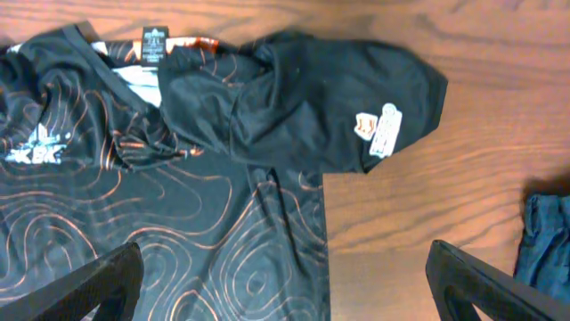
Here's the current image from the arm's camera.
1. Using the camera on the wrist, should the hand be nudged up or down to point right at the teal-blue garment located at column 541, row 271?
Down.
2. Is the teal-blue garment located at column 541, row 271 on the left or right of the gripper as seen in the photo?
Right.
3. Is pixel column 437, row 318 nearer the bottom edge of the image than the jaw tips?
Yes.
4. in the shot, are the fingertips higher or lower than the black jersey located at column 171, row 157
Lower.
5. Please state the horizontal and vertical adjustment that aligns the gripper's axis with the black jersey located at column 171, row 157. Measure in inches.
5.3 in to the left and 2.8 in down.
